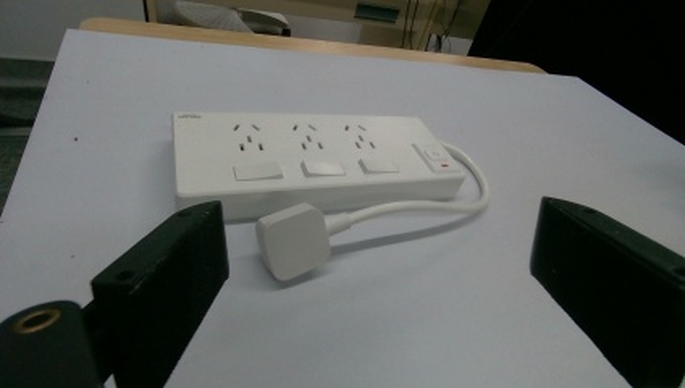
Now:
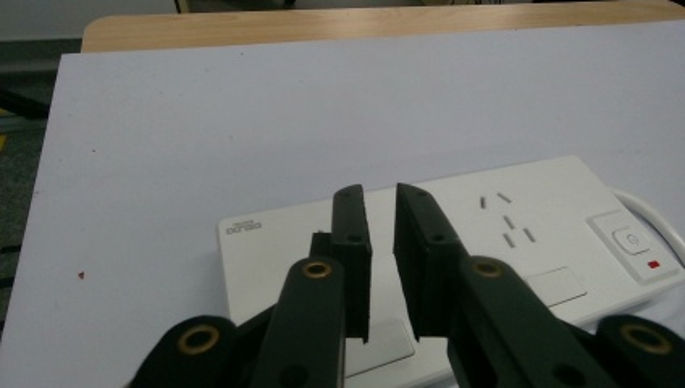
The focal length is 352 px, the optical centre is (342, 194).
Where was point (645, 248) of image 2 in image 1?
[442, 158]
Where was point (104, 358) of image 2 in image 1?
[89, 177]
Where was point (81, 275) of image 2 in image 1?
[76, 139]
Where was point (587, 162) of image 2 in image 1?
[435, 133]
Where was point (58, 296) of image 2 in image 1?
[60, 147]
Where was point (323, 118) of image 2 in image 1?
[256, 88]
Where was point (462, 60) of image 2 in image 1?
[364, 71]
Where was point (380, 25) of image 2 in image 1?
[312, 48]
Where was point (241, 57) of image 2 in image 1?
[201, 48]
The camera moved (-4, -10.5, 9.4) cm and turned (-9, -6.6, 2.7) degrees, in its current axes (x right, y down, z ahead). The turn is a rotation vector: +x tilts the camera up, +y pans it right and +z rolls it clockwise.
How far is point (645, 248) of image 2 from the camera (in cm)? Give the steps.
Match in image 1: (442, 158)
Lens distortion: small
Corrected for the turn = (442, 158) rotated by (9, 6.6, -2.7) degrees = (488, 92)
Disparity in x = 488 − 645 = -157 px
Pixels from centre = 488 − 342 = 146 px
Depth = (focal length × move right − pixels from centre × move ahead) / disparity = (352 × (-4) − 146 × 9.4) / (-157) = (-1408 − 1372.4) / (-157) = -2780.4 / (-157) = 17.7 cm
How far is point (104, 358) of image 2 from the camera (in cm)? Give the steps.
Match in image 1: (89, 177)
Lens distortion: small
Corrected for the turn = (89, 177) rotated by (9, 6.6, -2.7) degrees = (141, 134)
Disparity in y = 134 − 358 = -224 px
Pixels from centre = 134 − 194 = -60 px
Depth = (focal length × move down − pixels from centre × move ahead) / disparity = (352 × (-10.5) − (-60) × 9.4) / (-224) = (-3696 − (-564)) / (-224) = -3132 / (-224) = 14.0 cm
